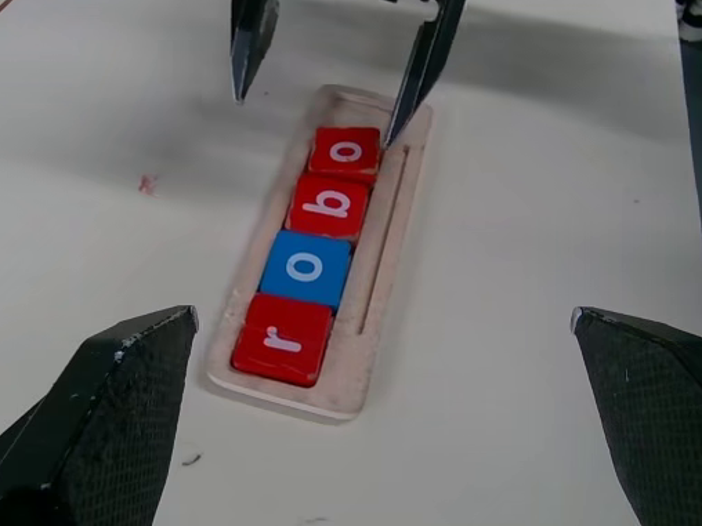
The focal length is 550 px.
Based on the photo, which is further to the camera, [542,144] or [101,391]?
[542,144]

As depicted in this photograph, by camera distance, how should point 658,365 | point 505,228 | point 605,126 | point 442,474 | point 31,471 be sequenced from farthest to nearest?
point 605,126 > point 505,228 > point 442,474 > point 658,365 > point 31,471

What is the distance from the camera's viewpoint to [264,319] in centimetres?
19.9

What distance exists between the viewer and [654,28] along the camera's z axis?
13.61 inches

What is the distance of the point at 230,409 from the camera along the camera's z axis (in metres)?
0.188

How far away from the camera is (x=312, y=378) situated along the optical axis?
0.190 m

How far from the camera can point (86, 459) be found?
0.060m

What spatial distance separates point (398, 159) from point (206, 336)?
12.0 cm

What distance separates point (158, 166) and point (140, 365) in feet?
0.604

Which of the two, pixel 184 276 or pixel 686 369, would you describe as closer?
pixel 686 369

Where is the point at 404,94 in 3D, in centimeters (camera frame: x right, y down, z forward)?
(2.2, -6.9, 22.7)

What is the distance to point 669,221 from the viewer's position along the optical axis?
25.8 centimetres

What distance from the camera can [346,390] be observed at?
193mm

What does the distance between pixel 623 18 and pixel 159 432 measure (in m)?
0.378

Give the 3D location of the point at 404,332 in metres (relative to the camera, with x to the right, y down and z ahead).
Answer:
(0.021, 0.027, 0.212)

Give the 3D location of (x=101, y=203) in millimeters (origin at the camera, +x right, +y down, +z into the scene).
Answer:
(-105, -25, 227)

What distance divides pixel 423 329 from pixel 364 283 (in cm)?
2.9

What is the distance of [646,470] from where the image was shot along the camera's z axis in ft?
0.265

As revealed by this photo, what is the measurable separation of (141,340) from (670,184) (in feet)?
0.902

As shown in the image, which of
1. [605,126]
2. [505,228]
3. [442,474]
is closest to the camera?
[442,474]

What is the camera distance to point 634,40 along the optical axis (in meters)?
0.336

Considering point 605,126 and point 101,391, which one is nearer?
point 101,391

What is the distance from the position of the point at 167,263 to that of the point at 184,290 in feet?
0.048
